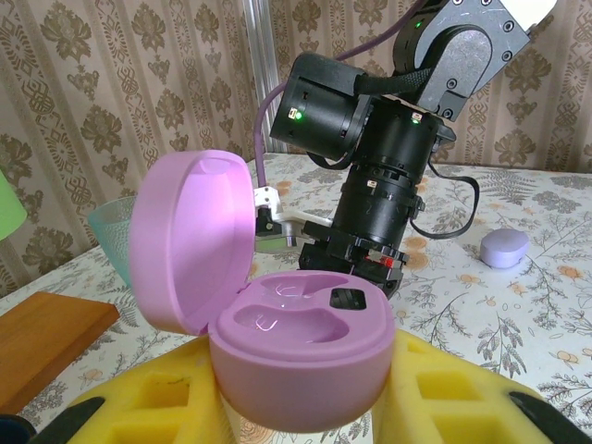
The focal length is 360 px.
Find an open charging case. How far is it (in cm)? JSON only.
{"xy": [306, 318], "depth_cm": 7.7}
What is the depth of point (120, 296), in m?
0.432
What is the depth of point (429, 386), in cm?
6.9
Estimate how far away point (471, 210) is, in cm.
52.6
